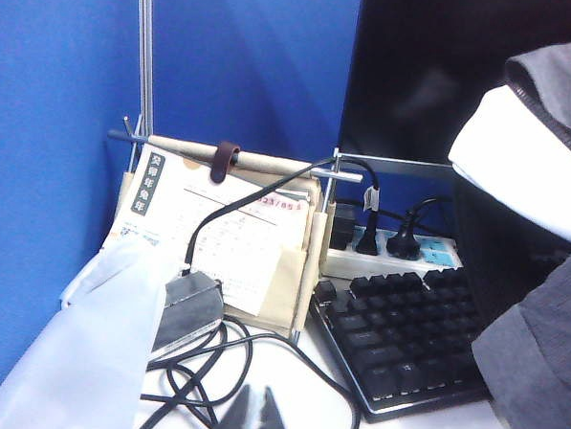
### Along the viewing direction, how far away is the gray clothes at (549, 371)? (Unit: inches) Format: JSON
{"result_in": 8.8}

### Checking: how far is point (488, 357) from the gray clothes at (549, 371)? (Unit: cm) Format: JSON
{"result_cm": 4.1}

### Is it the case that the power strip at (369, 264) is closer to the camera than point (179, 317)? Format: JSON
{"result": false}

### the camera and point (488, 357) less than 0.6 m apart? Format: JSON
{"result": true}

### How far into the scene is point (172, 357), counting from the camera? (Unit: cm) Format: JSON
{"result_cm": 34.4}

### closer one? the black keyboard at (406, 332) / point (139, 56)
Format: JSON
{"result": "black keyboard at (406, 332)"}

